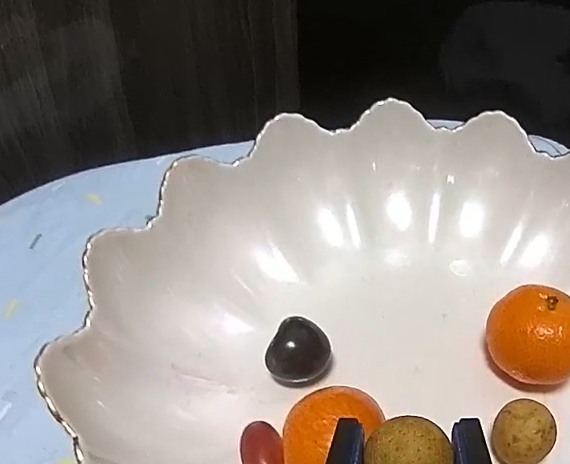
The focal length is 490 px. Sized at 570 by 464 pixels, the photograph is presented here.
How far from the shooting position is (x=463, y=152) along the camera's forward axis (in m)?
0.258

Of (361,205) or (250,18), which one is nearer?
(361,205)

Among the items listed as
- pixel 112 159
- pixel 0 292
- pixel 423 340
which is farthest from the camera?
pixel 112 159

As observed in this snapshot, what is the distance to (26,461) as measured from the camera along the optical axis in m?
0.196

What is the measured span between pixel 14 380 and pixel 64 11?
35.0 cm

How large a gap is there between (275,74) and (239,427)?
53.1 centimetres

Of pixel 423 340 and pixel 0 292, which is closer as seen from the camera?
pixel 423 340

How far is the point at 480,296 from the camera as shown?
9.15 inches

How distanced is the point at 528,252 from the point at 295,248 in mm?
124

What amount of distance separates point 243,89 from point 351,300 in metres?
0.449

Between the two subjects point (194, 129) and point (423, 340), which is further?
point (194, 129)

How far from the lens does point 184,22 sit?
518 millimetres

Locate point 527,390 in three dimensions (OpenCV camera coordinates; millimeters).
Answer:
(104, 68, 187)

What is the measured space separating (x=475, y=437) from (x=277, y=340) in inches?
4.53

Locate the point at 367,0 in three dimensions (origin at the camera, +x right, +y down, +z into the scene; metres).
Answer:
(0.075, -0.251, 0.483)

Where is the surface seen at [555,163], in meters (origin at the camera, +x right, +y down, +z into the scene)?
(0.141, -0.041, 0.232)

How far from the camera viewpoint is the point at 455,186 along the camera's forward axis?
0.847 feet

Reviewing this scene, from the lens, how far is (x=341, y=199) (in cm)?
26.8

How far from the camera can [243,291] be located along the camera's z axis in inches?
9.72

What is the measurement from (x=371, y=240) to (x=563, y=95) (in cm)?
25.7

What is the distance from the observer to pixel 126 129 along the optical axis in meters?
0.533

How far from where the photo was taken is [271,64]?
0.630 metres

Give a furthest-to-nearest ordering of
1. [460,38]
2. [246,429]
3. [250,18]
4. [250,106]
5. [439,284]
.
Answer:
1. [250,106]
2. [250,18]
3. [460,38]
4. [439,284]
5. [246,429]
